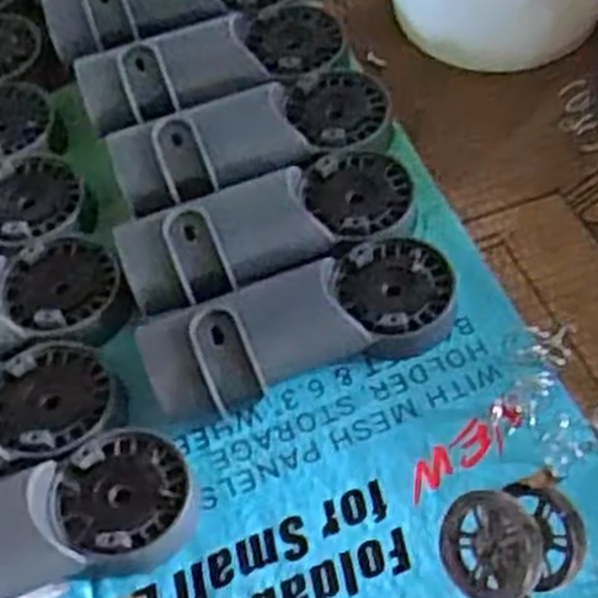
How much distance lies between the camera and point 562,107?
578mm

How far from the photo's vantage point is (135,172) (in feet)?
1.852

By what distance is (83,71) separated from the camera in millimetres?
617

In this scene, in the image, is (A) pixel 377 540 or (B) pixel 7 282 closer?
(A) pixel 377 540

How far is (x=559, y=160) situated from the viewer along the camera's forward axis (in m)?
0.561

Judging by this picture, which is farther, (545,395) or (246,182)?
(246,182)

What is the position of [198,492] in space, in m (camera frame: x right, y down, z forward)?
(-0.049, 0.097, 0.474)

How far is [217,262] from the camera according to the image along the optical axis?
509mm

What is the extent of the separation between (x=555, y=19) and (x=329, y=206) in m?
0.202

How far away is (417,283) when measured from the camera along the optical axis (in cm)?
50.3

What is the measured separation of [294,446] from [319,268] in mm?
94

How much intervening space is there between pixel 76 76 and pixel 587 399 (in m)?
0.368

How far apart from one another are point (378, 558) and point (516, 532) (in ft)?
0.220

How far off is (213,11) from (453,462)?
33.9 cm

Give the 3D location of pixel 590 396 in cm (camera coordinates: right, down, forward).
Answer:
(15.0, 5.0, 46.9)

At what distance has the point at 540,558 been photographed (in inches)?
16.68

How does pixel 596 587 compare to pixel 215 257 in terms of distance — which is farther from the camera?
pixel 215 257

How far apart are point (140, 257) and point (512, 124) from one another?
0.242 meters

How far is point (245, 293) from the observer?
49.5cm

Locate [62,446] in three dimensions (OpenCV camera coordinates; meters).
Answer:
(-0.113, 0.072, 0.477)

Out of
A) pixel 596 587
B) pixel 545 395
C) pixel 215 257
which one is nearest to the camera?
pixel 596 587

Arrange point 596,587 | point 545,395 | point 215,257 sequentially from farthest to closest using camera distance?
point 215,257, point 545,395, point 596,587

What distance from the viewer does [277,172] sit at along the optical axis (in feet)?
1.777
